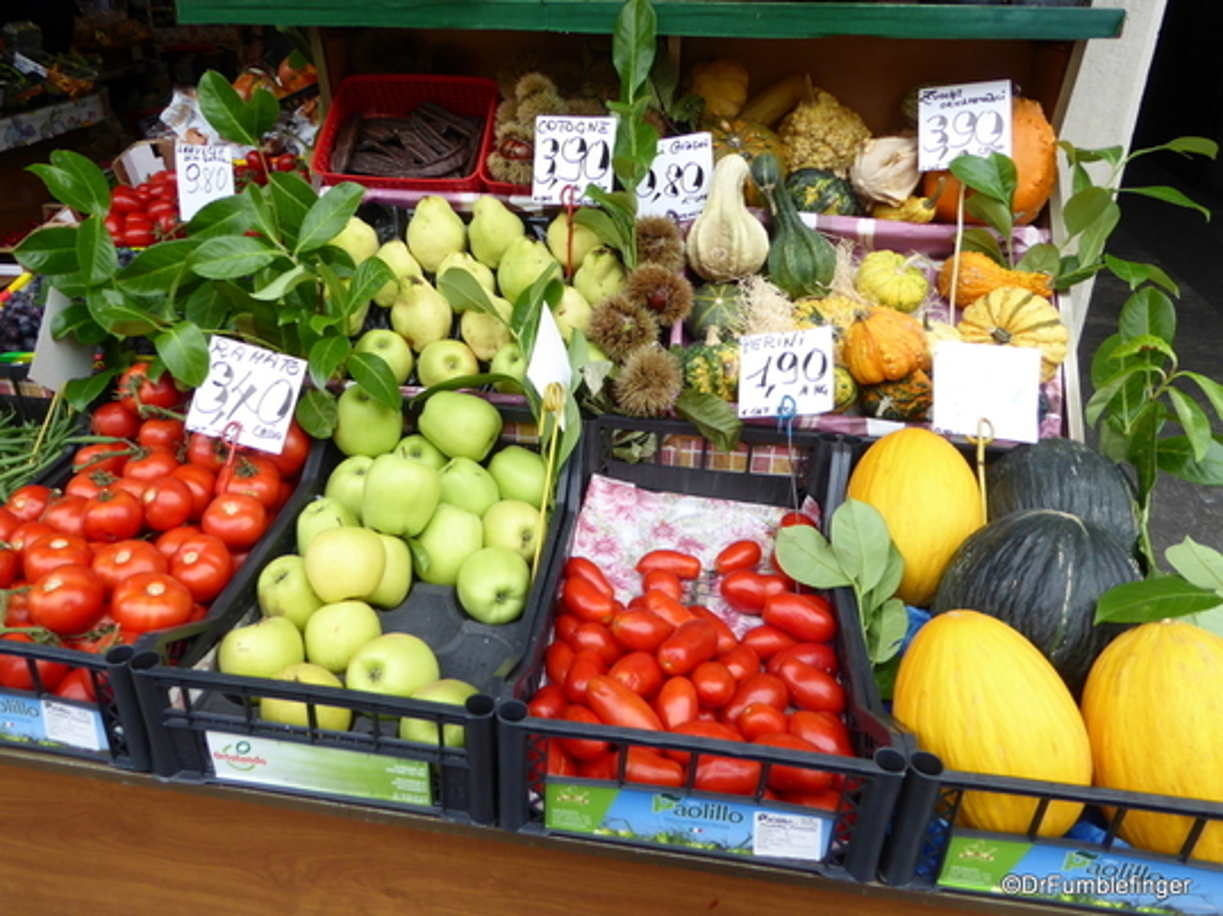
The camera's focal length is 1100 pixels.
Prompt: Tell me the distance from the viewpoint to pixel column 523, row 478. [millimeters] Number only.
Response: 1286

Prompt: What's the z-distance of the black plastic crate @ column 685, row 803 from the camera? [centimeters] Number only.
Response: 90.7

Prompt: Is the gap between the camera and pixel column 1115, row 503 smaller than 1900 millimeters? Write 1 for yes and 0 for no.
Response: 1

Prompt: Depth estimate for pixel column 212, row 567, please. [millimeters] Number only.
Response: 1157

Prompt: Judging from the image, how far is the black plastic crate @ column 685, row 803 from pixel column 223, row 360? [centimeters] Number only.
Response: 72.1

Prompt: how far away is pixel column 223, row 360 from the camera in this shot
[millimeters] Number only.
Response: 1276

